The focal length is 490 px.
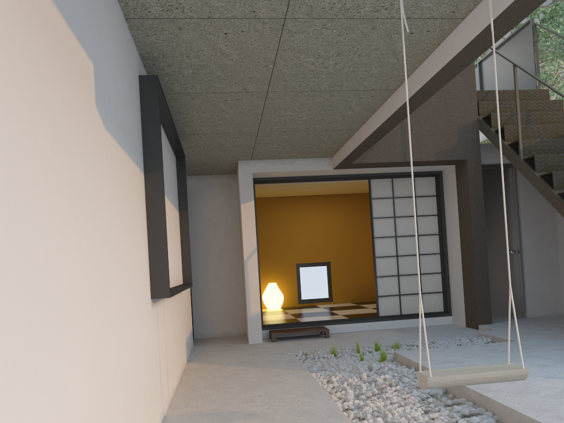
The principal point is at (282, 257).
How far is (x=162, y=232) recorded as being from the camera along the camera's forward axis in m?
2.77

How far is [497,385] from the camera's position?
3.08 metres

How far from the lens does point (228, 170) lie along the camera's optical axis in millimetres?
6331

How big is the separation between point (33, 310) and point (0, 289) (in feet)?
0.53

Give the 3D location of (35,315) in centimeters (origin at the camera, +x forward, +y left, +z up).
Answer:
(108, 55, -13)

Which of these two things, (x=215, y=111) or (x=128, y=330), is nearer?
(x=128, y=330)

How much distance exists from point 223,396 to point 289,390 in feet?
1.54

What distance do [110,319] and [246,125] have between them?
3.00m

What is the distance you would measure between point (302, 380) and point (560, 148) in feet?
12.4

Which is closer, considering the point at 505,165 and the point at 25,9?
the point at 25,9

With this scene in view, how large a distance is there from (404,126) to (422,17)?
3.20 metres

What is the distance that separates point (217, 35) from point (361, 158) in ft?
10.7

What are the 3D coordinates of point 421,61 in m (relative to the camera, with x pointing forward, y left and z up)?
(3.20, -0.92, 1.29)

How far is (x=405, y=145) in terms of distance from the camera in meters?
5.73

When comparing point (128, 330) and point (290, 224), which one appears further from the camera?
point (290, 224)

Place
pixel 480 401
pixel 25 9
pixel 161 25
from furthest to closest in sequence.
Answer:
1. pixel 480 401
2. pixel 161 25
3. pixel 25 9

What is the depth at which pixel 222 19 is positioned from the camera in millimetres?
2508

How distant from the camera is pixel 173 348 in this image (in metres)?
3.75

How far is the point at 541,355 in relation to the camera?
153 inches

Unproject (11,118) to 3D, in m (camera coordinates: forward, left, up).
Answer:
(1.02, 0.57, 0.29)

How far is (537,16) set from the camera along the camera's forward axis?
10.0m

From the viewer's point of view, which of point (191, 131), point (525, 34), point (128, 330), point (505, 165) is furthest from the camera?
point (525, 34)

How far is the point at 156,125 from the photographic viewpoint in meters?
2.79
